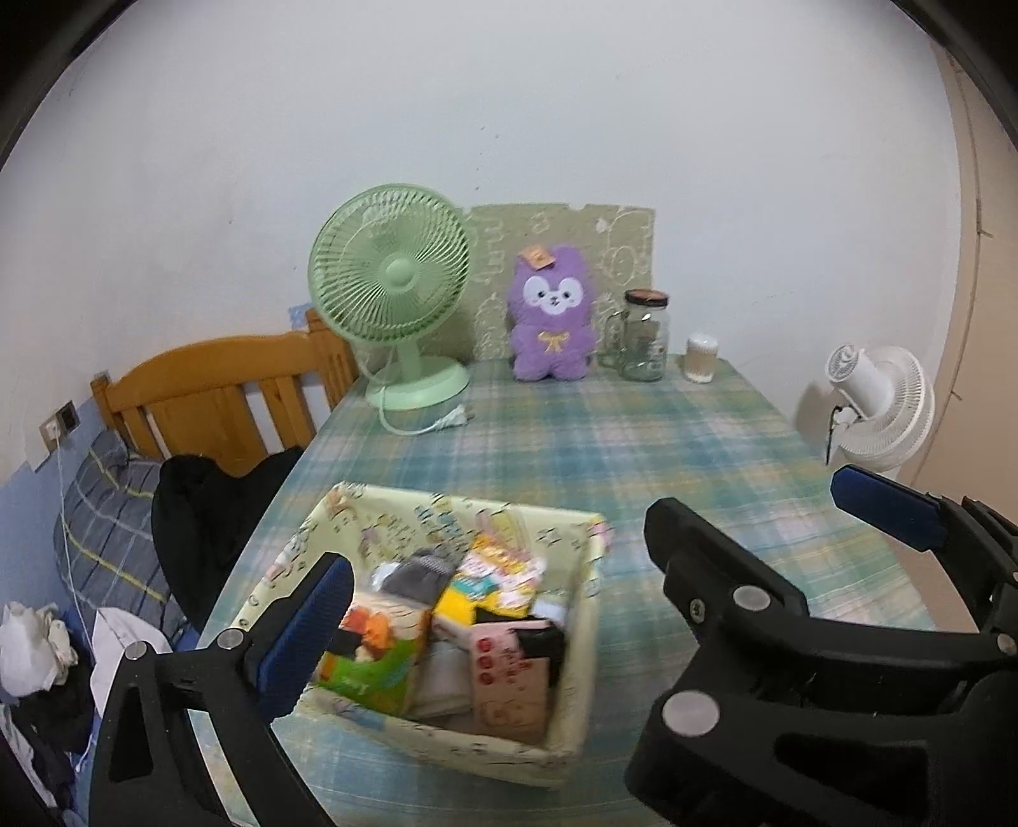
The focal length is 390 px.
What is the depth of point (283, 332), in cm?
65.2
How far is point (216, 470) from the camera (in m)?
0.675
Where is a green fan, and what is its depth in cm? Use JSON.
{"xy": [390, 259], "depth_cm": 41.0}
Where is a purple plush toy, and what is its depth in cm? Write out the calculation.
Position in the image: (553, 340)
Opposite edges: (512, 315), (591, 311)
Apparent size = √((591 - 512)² + (315 - 311)²) = 79 px
Physical size ≈ 12.5 cm
Distance = focal length · physical size / apparent size = 390 · 12.5 / 79 = 61.7 cm
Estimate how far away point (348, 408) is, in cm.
58.2
